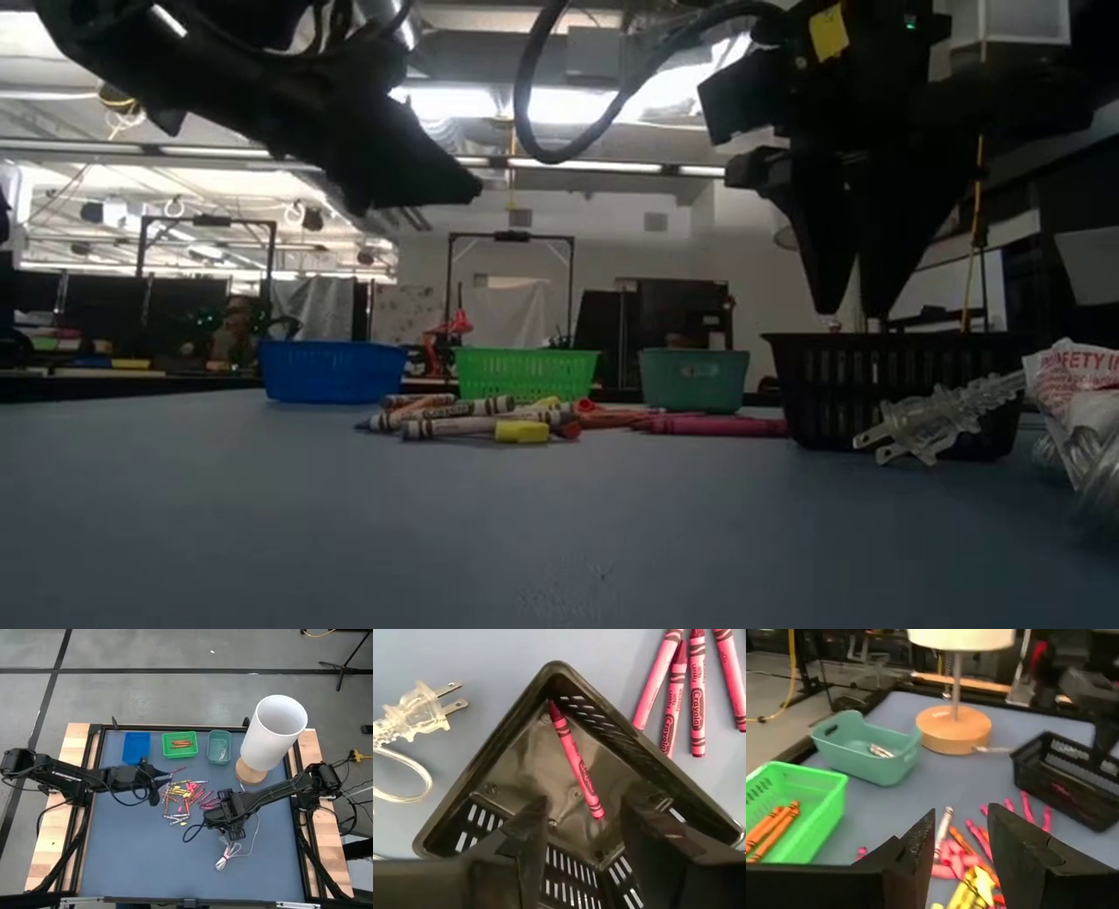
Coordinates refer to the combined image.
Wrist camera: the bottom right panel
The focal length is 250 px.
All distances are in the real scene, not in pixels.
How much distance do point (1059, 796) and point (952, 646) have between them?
23.7cm

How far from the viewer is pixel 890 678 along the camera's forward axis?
10.190 feet

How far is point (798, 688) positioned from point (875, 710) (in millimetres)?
2760

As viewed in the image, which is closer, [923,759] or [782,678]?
[923,759]

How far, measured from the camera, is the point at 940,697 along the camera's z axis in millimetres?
623

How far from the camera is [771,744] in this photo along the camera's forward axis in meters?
1.95

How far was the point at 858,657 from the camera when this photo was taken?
284.0 cm

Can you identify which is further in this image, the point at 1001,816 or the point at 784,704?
the point at 784,704

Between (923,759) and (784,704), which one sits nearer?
(923,759)

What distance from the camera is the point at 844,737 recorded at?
436 millimetres

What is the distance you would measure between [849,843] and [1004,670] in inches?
117.41

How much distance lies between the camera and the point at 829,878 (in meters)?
0.03

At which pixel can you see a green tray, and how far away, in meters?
[759,816], 0.302 meters

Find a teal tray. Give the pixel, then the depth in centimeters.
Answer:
(868,746), 44.5 centimeters

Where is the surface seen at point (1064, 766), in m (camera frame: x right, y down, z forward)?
(0.210, -0.003, 0.397)

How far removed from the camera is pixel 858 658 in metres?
2.83

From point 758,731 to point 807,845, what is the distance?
233.1 centimetres

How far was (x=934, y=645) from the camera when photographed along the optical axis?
33.6 cm

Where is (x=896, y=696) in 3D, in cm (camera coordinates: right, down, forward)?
(-9.0, -18.1, 62.8)
